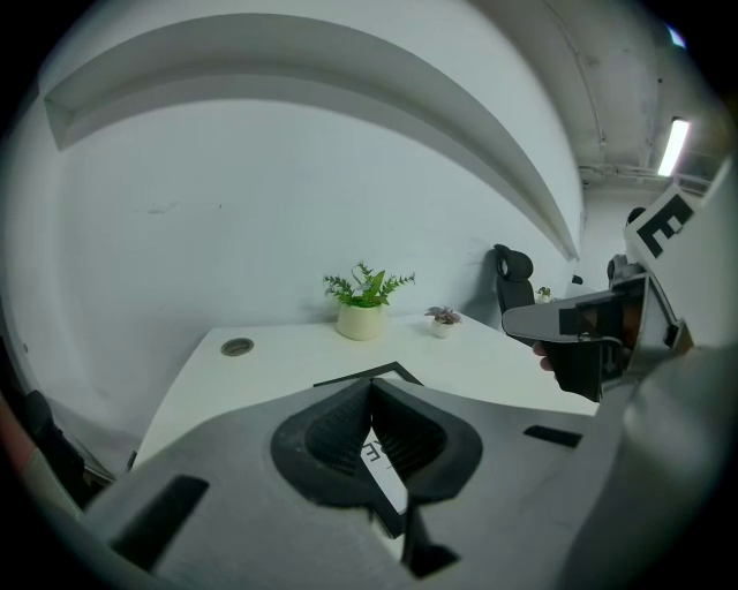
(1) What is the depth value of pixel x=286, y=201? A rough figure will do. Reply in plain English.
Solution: Somewhere near 35 cm.
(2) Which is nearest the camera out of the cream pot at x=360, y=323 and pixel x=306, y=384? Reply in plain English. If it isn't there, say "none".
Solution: pixel x=306, y=384
